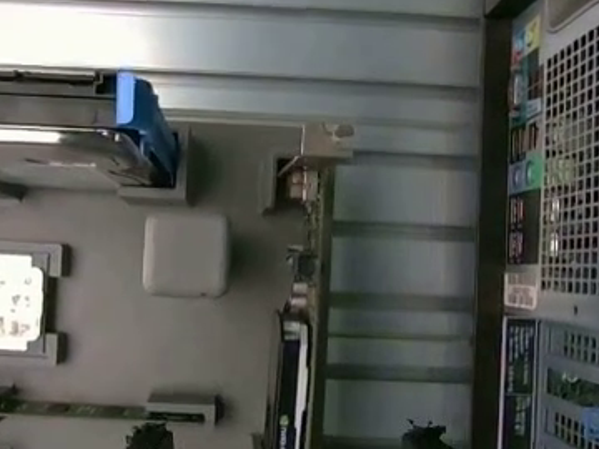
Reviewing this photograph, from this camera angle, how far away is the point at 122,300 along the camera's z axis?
0.346 m

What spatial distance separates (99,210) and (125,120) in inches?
6.42

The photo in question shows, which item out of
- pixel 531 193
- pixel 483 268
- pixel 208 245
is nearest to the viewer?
pixel 208 245

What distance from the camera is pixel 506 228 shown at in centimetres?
35.5

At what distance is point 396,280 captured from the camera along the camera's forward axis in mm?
365

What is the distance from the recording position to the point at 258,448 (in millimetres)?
326

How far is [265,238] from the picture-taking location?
35.6cm

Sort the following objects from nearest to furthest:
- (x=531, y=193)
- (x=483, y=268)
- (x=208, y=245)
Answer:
(x=208, y=245)
(x=531, y=193)
(x=483, y=268)

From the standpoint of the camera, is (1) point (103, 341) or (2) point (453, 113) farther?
(2) point (453, 113)

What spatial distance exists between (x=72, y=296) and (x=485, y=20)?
268mm

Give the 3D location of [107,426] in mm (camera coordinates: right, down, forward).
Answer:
(-95, 100, 314)

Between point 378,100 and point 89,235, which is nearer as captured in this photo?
point 89,235

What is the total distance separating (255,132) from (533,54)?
0.478ft

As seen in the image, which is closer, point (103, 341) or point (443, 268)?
point (103, 341)

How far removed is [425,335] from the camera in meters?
0.364

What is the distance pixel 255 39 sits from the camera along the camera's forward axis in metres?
0.368

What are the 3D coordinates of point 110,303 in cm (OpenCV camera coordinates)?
(-10.2, 4.3, 34.6)

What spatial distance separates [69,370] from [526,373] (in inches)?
9.59

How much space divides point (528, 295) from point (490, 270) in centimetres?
3.2

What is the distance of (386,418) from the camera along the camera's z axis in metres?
0.360

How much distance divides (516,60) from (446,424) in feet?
0.652

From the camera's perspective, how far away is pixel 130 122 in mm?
198

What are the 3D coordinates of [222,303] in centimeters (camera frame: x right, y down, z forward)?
(-4.2, 4.3, 35.2)
